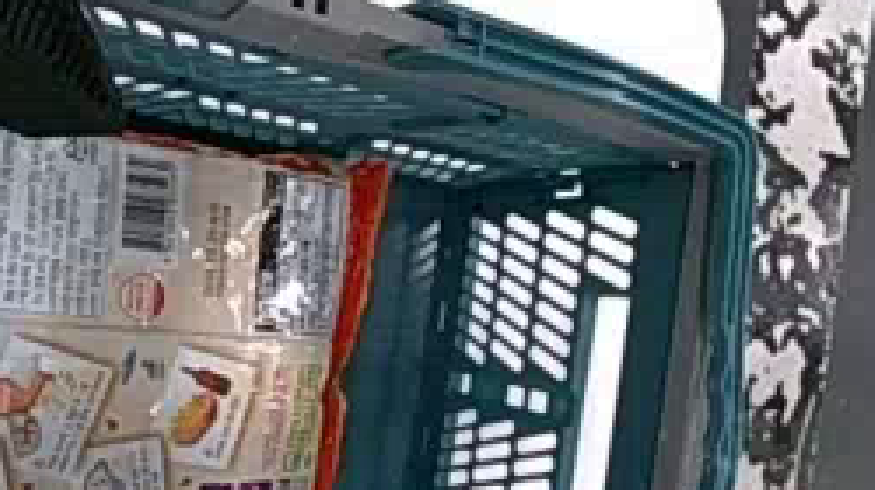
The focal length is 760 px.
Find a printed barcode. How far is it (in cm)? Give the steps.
Pixel: (152, 211)
Opposite edges: (150, 162), (150, 250)
Size in the image = 250 − 162 = 88 px
Real size ≈ 2.9 cm
Distance = focal length × real size ÷ size in the image = 760 × 2.9 ÷ 88 = 25.0 cm
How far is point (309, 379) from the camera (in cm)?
29.3
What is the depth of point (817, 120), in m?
1.694
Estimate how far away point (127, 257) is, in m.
0.251
